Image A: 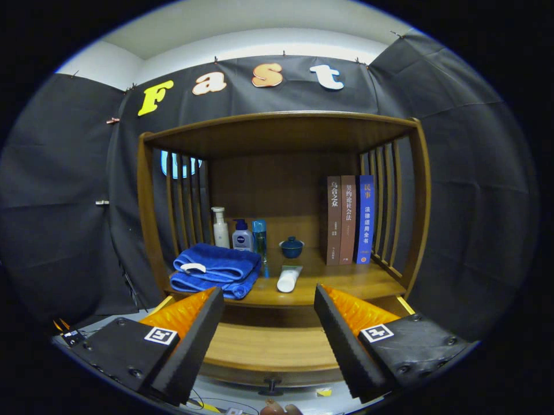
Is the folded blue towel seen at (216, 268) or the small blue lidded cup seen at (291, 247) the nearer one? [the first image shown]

folded blue towel

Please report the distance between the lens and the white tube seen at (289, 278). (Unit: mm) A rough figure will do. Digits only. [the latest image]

367

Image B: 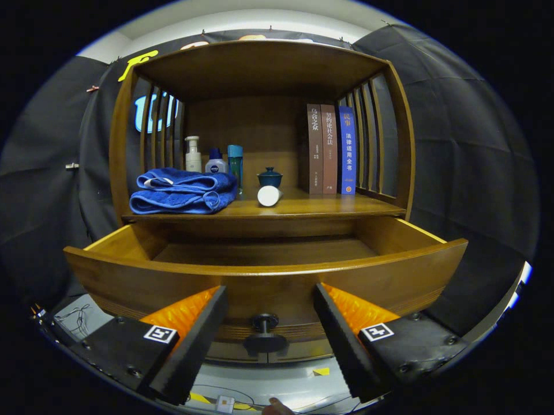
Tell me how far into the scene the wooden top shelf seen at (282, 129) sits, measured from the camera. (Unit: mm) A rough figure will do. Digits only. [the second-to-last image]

344

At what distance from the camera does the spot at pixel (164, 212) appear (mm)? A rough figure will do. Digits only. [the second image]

276

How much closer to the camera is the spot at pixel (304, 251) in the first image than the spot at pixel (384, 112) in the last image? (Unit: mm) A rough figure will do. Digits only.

218

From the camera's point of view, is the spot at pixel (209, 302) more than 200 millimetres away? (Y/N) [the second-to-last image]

N

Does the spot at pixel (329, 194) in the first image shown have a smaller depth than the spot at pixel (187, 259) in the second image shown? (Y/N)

N

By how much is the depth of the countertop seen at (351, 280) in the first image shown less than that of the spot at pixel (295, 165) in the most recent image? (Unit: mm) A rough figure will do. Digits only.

225

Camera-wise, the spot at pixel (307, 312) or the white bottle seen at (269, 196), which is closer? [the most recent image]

spot at pixel (307, 312)

